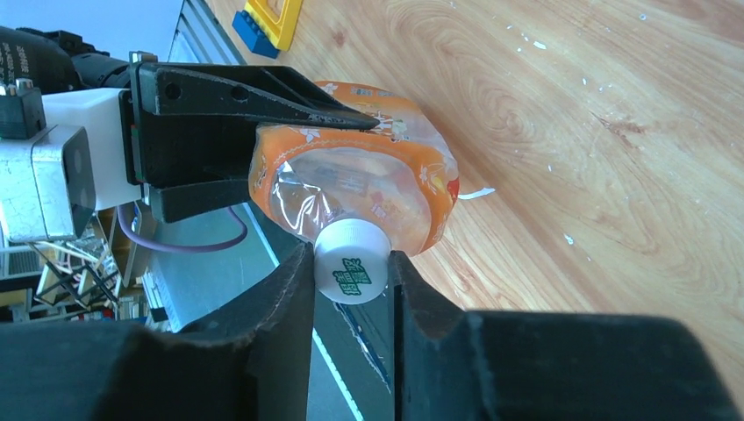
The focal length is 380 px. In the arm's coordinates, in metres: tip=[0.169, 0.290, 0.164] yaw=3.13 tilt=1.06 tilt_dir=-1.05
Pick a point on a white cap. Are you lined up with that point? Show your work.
White cap: pixel (352, 243)
Where the gripper would land, going straight down: (408, 245)
Error right in the picture ≈ 0.009 m (measured parallel to the ground, though from here the point appears left of the landing spot)
Error up in the picture ≈ 0.006 m
Picture right, in the arm's axes = (cos(yaw), sin(yaw)) = (cos(3.13), sin(3.13)) = (-1.000, 0.012)
Picture up, in the arm's axes = (-sin(yaw), cos(yaw)) = (-0.012, -1.000)
Move = error right × picture right + error up × picture up = 0.009 × (-1.000, 0.012) + 0.006 × (-0.012, -1.000) = (-0.009, -0.006) m
Goal = tip + move = (0.169, 0.290) + (-0.009, -0.006) = (0.160, 0.284) m
Length of the move = √((-0.009)² + (-0.006)²) = 0.011 m
Lined up (within 0.02 m)? 0.011 < 0.02, so yes
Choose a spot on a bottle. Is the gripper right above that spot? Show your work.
Bottle: pixel (357, 189)
Where the gripper would land, going straight down: (408, 245)
Error right in the picture ≈ -0.012 m
Error up in the picture ≈ 0.027 m
Picture right, in the arm's axes = (cos(yaw), sin(yaw)) = (cos(3.13), sin(3.13)) = (-1.000, 0.012)
Picture up, in the arm's axes = (-sin(yaw), cos(yaw)) = (-0.012, -1.000)
Move = error right × picture right + error up × picture up = -0.012 × (-1.000, 0.012) + 0.027 × (-0.012, -1.000) = (0.012, -0.027) m
Goal = tip + move = (0.169, 0.290) + (0.012, -0.027) = (0.181, 0.263) m
Length of the move = √(0.012² + (-0.027)²) = 0.030 m
Lined up (within 0.02 m)? 0.030 ≥ 0.02, so no
